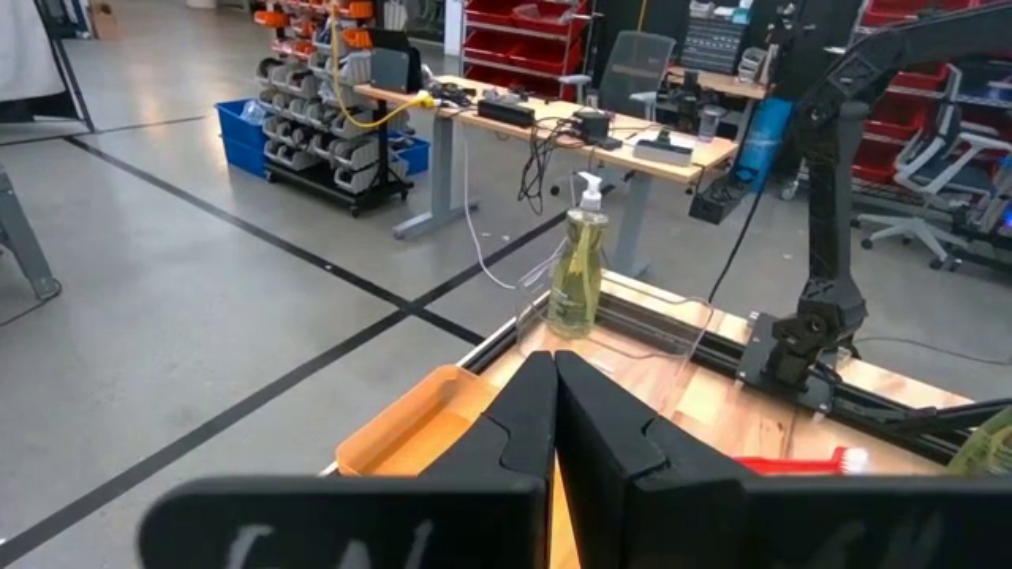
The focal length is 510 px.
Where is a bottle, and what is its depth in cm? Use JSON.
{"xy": [574, 294], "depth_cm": 75.1}
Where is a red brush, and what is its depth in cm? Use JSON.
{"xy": [856, 457], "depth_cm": 59.4}
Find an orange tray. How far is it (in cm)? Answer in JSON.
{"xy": [419, 425], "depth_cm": 60.8}
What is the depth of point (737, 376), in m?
0.73
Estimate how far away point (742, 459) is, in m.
0.62
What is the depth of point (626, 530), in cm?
6.2
